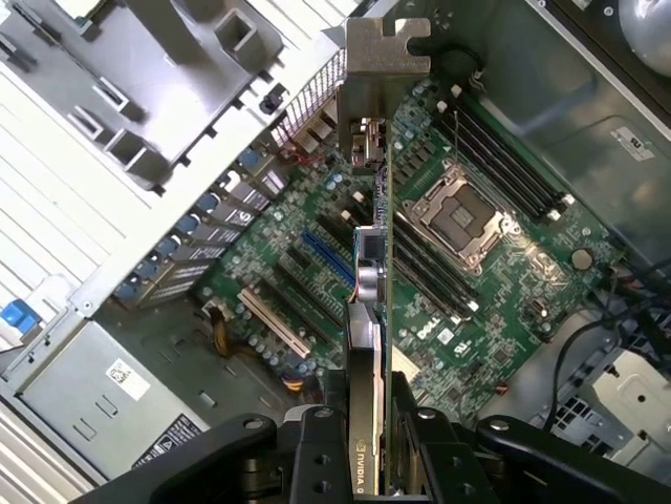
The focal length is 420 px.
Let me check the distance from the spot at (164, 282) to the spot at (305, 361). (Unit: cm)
Around 15.7cm.
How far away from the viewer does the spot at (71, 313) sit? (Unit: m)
Approximately 0.249m.
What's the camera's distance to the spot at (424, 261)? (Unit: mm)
It's roughly 396mm from the lens.
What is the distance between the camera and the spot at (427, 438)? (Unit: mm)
About 104mm from the camera.
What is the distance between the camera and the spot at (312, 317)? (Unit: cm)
Close to 39.7cm.
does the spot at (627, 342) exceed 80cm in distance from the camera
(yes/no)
No
